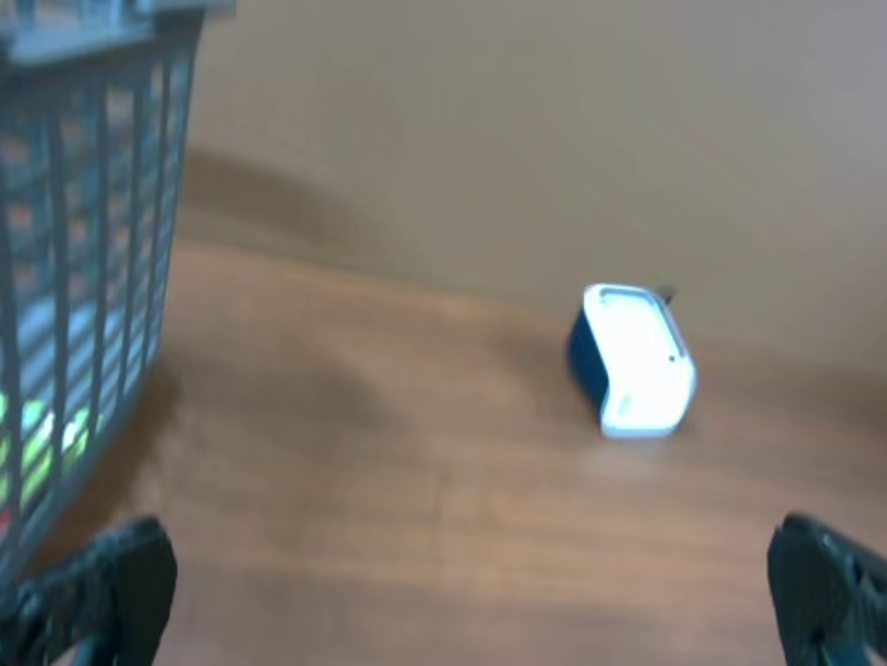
<question>Does the dark grey slatted plastic basket located at <36, 117> appear on the left or right relative to the tool tip?</question>
<answer>Horizontally, the dark grey slatted plastic basket located at <36, 117> is offset from the gripper to the left.</answer>
<question>Please report the up or down distance, in the wrist camera image, between the gripper's pointing line and the dark grey slatted plastic basket located at <36, 117>. [centimetres] No need to be exact.</question>
<answer>In tool coordinates, the vertical delta from the gripper's pointing axis to the dark grey slatted plastic basket located at <36, 117> is 5 cm up.</answer>
<question>fingertips to the dark grey slatted plastic basket located at <36, 117>, forward component along the tool axis only (centimetres)? No need to be exact.</question>
<answer>The gripper's remaining advance to be level with the dark grey slatted plastic basket located at <36, 117> is 13 cm.</answer>
